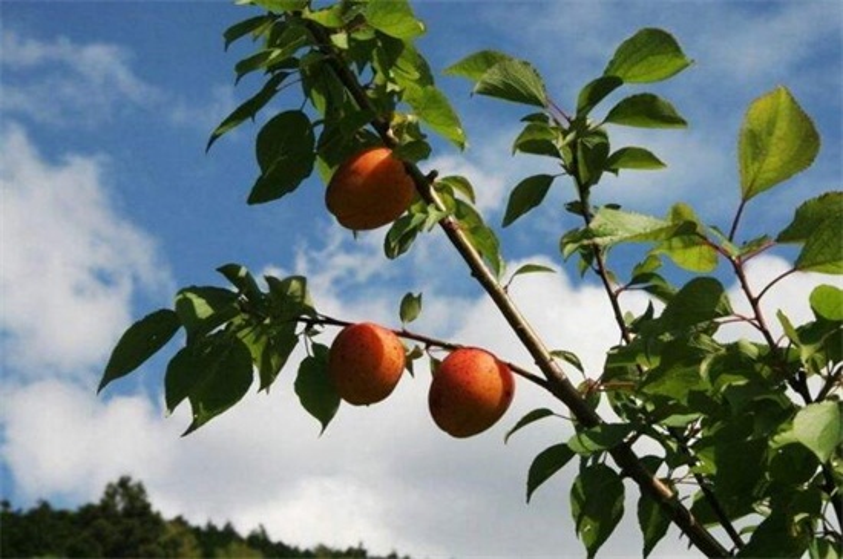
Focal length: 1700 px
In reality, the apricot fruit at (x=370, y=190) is 4.2 centimetres wide.
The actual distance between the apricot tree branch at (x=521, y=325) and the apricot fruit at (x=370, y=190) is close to 11.2 centimetres.
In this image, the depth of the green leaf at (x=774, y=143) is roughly 83.0 centimetres.
